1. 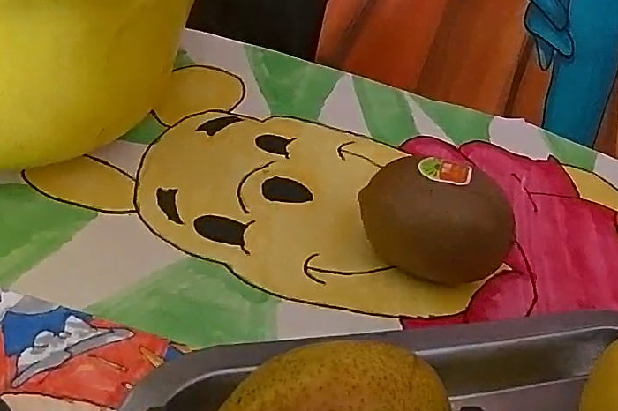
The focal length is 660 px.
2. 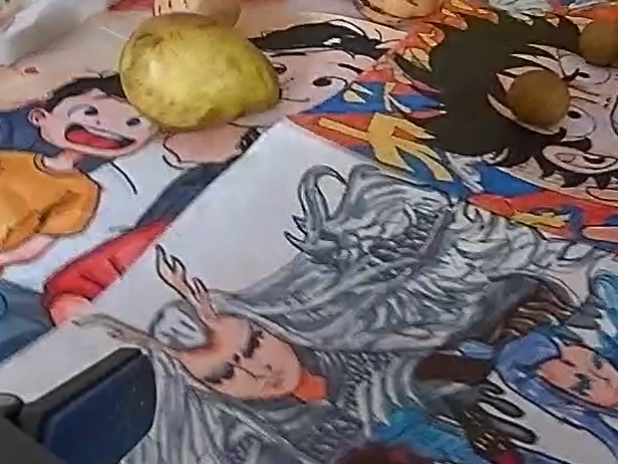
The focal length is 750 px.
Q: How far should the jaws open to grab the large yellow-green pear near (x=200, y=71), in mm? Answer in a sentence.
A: To fit around the large yellow-green pear near (x=200, y=71), the fingers should spread 63 millimetres.
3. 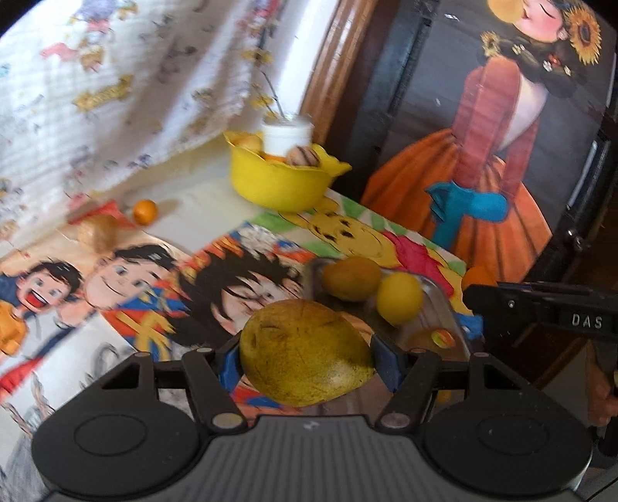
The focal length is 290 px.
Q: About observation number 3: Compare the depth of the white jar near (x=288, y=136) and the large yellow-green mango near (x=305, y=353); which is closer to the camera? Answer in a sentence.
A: The white jar near (x=288, y=136) and the large yellow-green mango near (x=305, y=353) differ in depth, and the closer of them is the large yellow-green mango.
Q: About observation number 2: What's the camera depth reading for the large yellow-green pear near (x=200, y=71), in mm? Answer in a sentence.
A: Along the camera's viewing axis, the large yellow-green pear near (x=200, y=71) is 304 millimetres out.
